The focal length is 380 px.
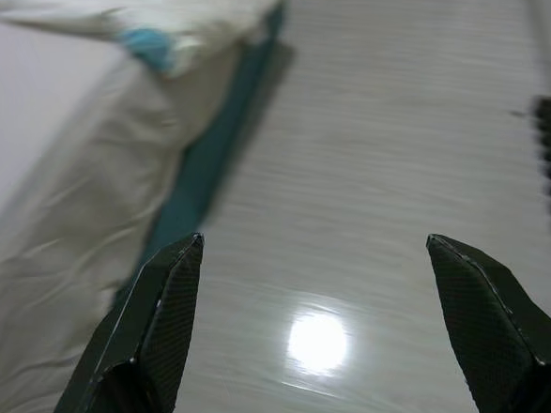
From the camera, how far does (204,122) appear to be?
836 millimetres

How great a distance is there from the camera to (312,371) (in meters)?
0.782

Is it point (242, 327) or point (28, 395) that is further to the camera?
point (242, 327)

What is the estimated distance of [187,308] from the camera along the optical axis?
3.74 inches

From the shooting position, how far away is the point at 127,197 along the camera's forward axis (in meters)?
0.646

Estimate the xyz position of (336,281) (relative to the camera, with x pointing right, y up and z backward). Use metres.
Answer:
(0.141, -0.169, -0.877)

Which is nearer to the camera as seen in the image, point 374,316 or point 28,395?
point 28,395

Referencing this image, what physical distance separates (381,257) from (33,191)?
703 millimetres

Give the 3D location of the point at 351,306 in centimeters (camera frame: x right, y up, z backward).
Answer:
(16.8, -21.9, -84.5)

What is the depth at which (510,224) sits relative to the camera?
92.4cm

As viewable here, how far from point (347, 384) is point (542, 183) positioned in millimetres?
722

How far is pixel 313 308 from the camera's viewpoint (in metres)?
0.848

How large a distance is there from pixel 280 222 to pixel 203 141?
0.898 ft

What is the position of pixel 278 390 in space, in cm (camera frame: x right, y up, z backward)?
(0.7, -36.2, -76.9)

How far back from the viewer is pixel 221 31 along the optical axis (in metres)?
0.690

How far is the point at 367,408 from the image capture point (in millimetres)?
737

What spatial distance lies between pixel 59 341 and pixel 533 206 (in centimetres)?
104.2

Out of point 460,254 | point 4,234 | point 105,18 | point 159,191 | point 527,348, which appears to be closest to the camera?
point 527,348

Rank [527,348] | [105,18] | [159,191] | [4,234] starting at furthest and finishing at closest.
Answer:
[159,191] → [105,18] → [4,234] → [527,348]

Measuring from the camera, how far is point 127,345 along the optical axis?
0.069 meters

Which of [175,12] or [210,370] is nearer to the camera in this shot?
[175,12]

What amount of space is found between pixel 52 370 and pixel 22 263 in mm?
159

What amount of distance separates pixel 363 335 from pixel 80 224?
58.3 centimetres
